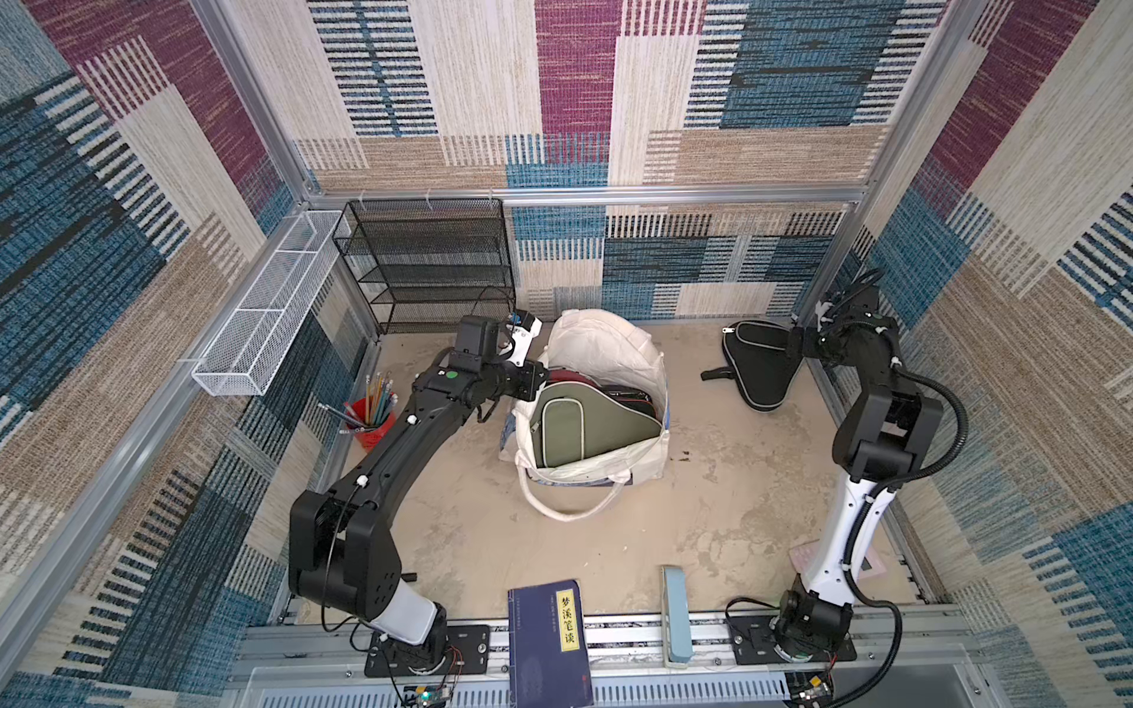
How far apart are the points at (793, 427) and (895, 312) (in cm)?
31.4
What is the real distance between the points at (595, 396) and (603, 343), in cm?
11.4
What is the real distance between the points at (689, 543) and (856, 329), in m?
0.486
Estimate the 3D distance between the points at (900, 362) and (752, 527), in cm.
41.1
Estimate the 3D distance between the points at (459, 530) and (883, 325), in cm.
84.3
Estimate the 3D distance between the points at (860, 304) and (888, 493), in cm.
36.5
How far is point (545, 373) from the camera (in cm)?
81.7
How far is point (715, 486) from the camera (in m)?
0.936
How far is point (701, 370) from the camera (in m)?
1.131
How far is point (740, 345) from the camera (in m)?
1.125
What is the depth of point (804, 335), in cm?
94.3
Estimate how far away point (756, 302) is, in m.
1.235
